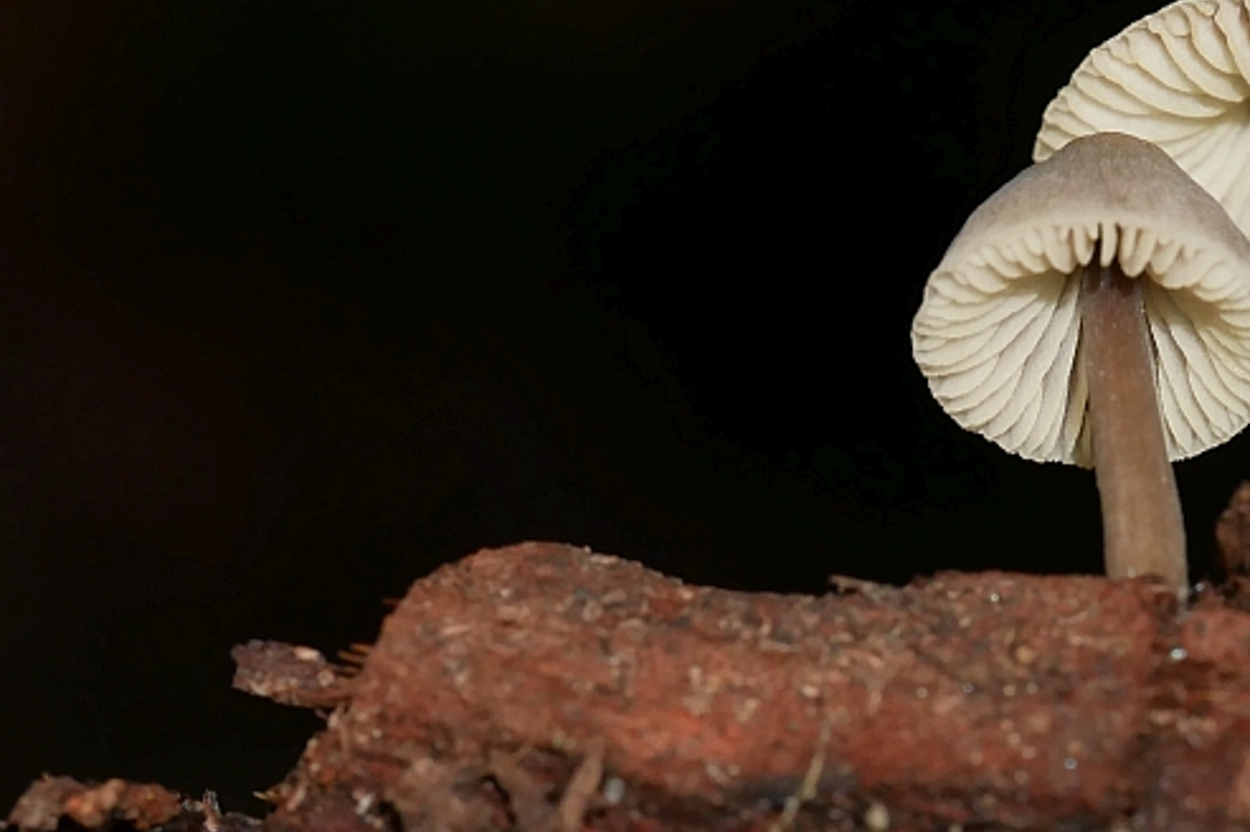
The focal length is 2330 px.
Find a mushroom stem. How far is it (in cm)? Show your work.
Location: (1129, 432)
Opposite edges: (1101, 267), (1172, 589)
Span in pixels = √((1172 − 1101)² + (589 − 267)²) = 330 px
Actual span ≈ 1.2 cm
Distance from the camera = focal length × actual span / span in pixels = 2330 × 1.2 / 330 = 8.5 cm
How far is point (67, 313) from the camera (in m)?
0.104
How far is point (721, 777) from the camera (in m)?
0.064
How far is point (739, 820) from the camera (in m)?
0.064
